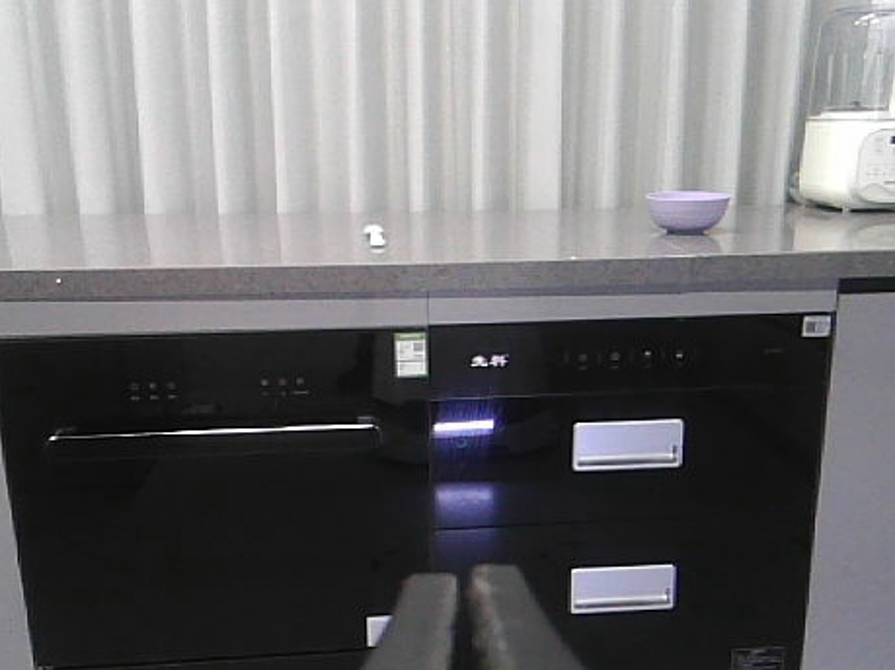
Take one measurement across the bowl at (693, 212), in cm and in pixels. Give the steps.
True size ~ 11.3 cm
Endpoints: (650, 212), (724, 212)
Apparent size = 724 - 650 = 74 px
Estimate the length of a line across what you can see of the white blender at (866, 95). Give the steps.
True size ~ 37.2 cm
Endpoints: (863, 208), (869, 5)
Apparent size = sqrt((869 - 863)**2 + (208 - 5)**2) = 203 px
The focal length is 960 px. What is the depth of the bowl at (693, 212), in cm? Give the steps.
Distance from the camera = focal length * true size / apparent size = 960 * 11.3 / 74 = 146.6 cm
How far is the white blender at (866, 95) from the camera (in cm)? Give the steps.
Distance from the camera = focal length * true size / apparent size = 960 * 37.2 / 203 = 175.9 cm
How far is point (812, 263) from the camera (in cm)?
134.8
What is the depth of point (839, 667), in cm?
156.5
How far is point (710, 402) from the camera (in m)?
1.406
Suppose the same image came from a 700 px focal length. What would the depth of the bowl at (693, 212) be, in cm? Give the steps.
Distance from the camera = focal length * true size / apparent size = 700 * 11.3 / 74 = 106.9 cm
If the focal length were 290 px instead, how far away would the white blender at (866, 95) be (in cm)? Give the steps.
Distance from the camera = focal length * true size / apparent size = 290 * 37.2 / 203 = 53.1 cm
